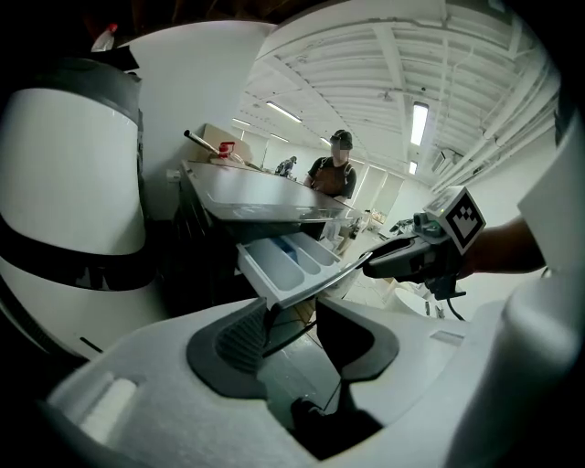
Q: What depth would a depth sensor at the camera report for the spot at (364, 136)? Report lengths in meters. Round it.
A: Around 3.4 meters
Q: What is the distance between the spot at (322, 129) and the spot at (286, 182), measured point to point? Report lengths in meters. Round it.
A: Around 4.9 meters
Q: Quick one: depth of the spot at (283, 111)? Report lengths in meters. Round it.
A: Around 2.9 meters
Q: Compute the depth of the spot at (387, 203) in camera coordinates. Report lengths in meters. Round it.
A: Around 5.1 meters
Q: Could you check if the spot at (198, 132) is closer to the camera than 2 meters? Reply YES or NO.
A: YES
Q: Could you estimate how far the spot at (322, 129) is from the camera? Report lengths in meters. Round it.
A: Around 4.1 meters
Q: I'd like the distance from the camera to the spot at (407, 211). Report lengths in meters. Round it.
A: Around 4.5 meters
